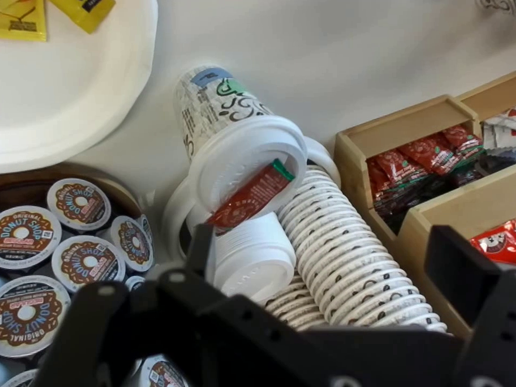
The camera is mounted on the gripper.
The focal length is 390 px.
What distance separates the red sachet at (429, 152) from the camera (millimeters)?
The estimated depth of the red sachet at (429, 152) from the camera is 456 mm.
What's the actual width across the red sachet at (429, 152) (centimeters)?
For the red sachet at (429, 152), the width is 5.5 cm.
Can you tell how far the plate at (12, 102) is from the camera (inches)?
The range from the camera to the plate at (12, 102) is 11.5 in.
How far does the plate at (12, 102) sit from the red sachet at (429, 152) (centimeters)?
The red sachet at (429, 152) and the plate at (12, 102) sit about 41.9 cm from each other.
